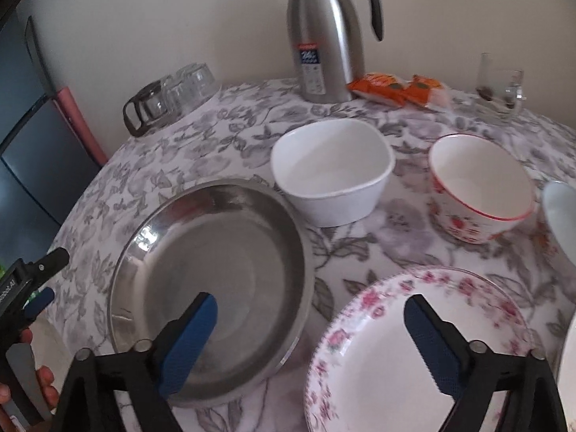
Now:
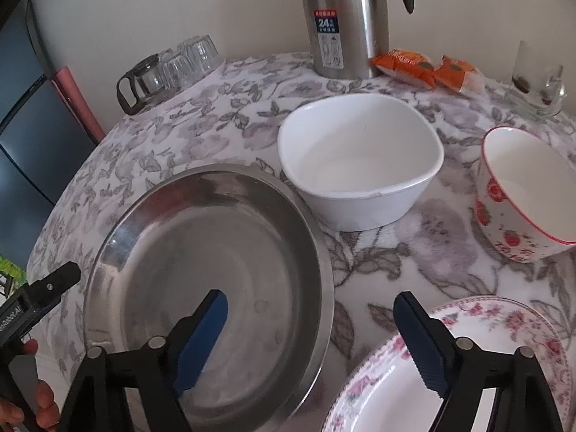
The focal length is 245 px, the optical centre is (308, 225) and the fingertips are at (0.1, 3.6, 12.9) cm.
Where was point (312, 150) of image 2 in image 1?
[298, 166]
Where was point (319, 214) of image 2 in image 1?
[304, 214]
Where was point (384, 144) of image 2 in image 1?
[355, 158]
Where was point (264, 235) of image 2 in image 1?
[263, 232]
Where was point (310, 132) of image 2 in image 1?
[296, 151]
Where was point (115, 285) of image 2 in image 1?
[137, 281]
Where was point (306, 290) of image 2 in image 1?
[295, 271]
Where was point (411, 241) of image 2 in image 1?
[377, 232]
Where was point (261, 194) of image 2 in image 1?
[260, 201]
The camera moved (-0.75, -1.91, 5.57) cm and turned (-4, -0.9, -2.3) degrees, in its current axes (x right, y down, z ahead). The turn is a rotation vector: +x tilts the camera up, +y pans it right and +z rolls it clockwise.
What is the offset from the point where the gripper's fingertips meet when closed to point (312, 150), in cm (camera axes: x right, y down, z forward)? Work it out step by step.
In image 1: (298, 166)
Lens distortion: small
Without the rotation = (298, 166) rotated by (4, 0.9, 2.3) degrees = (304, 147)
Disparity in x = 304 − 312 = -8 px, too small to triangulate
Depth by eye ≈ 20.8 cm
Right of the camera ≈ 0.4 cm
Down from the camera ≈ -6.6 cm
From the fingertips = (right, down, depth) − fingertips = (0.4, -6.6, 20.8) − (0.1, 3.6, 12.9) = (0.3, -10.2, 7.9) cm
Between the fingers? no
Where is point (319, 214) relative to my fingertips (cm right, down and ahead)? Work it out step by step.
In image 1: (304, 214)
Lens distortion: small
Without the rotation = (304, 214) rotated by (4, 0.9, 2.3) degrees = (309, 197)
Disparity in y = 197 − 214 = -17 px
Pixels from centre = 197 − 225 = -28 px
Depth = (focal length × move down − pixels from centre × move ahead) ÷ disparity = (245 × (-1.91) − (-28) × 5.57) ÷ (-17) = (-467.95 − (-155.96)) ÷ (-17) = -311.99 ÷ (-17) = 18.4 cm
Right of the camera = (x − centre x) × depth ÷ focal length = (319 − 308) × 18.4 ÷ 245 = 0.8 cm
Down from the camera = (y − centre y) × depth ÷ focal length = (214 − 225) × 18.4 ÷ 245 = -0.8 cm
From the fingertips = (right, down, depth) − fingertips = (0.8, -0.8, 18.4) − (0.1, 3.6, 12.9) = (0.7, -4.4, 5.5) cm
Between the fingers? no
